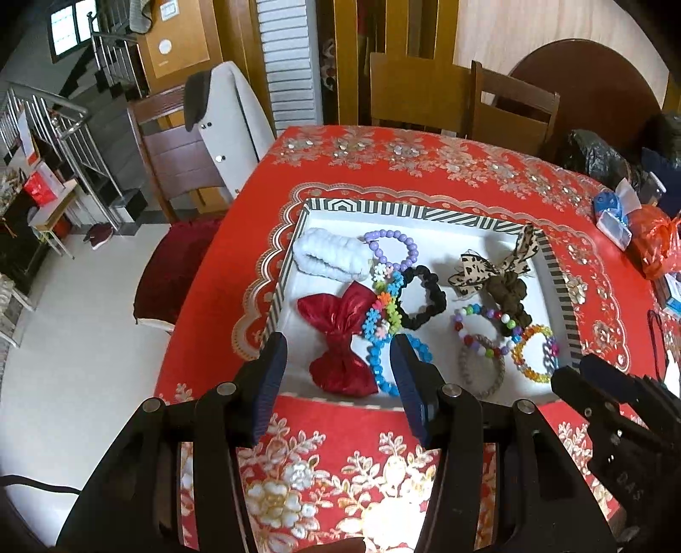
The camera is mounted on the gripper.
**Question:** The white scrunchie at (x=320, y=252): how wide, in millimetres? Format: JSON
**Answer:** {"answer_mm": 46}

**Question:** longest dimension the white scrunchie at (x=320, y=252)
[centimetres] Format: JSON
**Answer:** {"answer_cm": 8.1}

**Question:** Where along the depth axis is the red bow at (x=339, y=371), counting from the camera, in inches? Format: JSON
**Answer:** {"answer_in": 8.3}

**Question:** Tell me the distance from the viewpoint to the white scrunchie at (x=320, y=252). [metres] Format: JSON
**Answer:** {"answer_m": 0.261}

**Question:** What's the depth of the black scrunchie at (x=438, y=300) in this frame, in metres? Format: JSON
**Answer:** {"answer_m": 0.257}

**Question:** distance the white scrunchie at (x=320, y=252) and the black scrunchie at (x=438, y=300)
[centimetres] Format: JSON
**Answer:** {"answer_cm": 13.1}

